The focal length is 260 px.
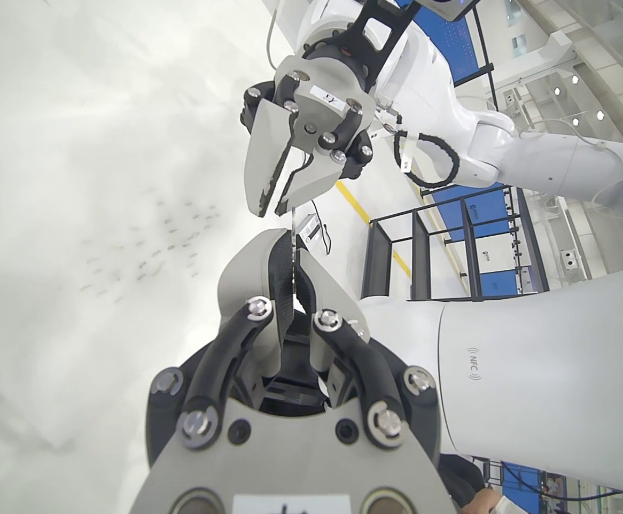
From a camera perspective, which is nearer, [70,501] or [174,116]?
[70,501]

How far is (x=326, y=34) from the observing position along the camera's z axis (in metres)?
0.193

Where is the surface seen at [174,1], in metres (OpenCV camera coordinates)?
(-0.159, -0.297, 0.265)

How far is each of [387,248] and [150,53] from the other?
8.061ft

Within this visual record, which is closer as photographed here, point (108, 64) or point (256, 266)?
point (256, 266)

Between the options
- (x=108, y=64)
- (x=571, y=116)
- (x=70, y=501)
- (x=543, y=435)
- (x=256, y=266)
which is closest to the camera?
(x=256, y=266)

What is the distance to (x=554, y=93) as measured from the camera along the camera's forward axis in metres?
4.463

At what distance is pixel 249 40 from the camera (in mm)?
370

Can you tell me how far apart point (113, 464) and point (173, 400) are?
18.8cm

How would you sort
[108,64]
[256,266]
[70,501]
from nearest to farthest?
[256,266]
[70,501]
[108,64]

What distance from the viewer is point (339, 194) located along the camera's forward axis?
202.4 cm

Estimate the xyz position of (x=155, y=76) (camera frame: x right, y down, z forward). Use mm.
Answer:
(-157, -181, 238)

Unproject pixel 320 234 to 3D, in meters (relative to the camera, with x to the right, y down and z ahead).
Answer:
(0.059, -0.143, 1.619)

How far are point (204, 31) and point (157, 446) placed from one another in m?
0.419

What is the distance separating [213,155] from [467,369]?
1.322ft

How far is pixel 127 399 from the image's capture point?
18.6 centimetres

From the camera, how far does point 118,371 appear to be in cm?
18.3

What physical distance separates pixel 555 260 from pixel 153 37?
591.0 cm

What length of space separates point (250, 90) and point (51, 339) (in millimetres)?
206

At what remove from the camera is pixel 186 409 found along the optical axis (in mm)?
62

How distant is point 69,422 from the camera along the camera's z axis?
0.154m

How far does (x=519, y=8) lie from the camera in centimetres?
413.9

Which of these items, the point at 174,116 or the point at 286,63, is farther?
the point at 174,116
